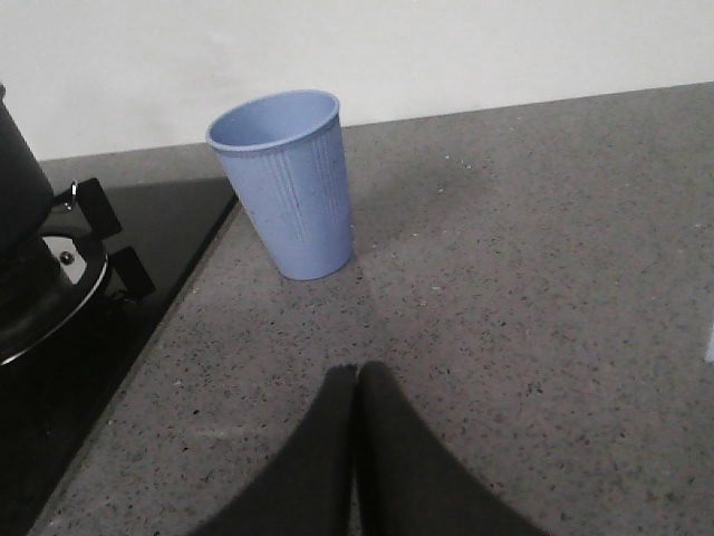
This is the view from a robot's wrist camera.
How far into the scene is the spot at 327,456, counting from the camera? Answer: 7.8 cm
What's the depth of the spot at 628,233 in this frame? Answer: 34.9 cm
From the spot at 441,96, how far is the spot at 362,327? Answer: 30.7 cm
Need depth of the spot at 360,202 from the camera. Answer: 44.4 cm
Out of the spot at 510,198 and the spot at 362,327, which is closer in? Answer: the spot at 362,327
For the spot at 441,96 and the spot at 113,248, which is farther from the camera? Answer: the spot at 441,96
